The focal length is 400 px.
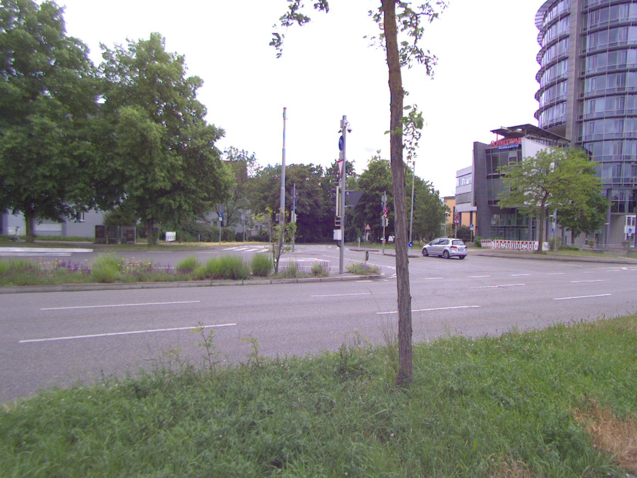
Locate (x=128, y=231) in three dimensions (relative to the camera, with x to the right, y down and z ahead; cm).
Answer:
(-1603, -64, 3445)

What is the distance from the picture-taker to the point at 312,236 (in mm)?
71935

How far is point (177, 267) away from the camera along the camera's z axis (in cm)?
1384

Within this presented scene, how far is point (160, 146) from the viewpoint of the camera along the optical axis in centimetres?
2751

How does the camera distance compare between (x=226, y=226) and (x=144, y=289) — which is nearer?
(x=144, y=289)

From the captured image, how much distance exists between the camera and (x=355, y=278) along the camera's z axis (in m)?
15.8

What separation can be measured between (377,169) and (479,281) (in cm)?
4169

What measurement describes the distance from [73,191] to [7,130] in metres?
4.53

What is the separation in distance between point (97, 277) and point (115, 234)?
24.7 metres

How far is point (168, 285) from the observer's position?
484 inches

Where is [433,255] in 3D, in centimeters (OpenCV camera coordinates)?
(926, 130, 3218)

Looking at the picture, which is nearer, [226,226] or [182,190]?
[182,190]

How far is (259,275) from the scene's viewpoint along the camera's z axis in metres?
14.5

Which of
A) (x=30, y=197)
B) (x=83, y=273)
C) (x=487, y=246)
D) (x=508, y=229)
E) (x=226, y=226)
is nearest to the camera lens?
(x=83, y=273)

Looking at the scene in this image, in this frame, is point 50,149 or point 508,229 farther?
point 508,229

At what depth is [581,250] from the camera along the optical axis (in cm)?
4002

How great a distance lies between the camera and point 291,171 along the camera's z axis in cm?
6281

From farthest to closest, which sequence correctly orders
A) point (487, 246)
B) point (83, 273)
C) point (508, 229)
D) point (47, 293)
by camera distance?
point (508, 229), point (487, 246), point (83, 273), point (47, 293)

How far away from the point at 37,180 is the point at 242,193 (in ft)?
131

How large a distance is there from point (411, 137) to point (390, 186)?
15.5 inches

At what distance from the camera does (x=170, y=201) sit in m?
26.9

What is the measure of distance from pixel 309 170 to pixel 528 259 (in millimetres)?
50081

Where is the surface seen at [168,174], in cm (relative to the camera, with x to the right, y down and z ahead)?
(-998, -409, 2709)
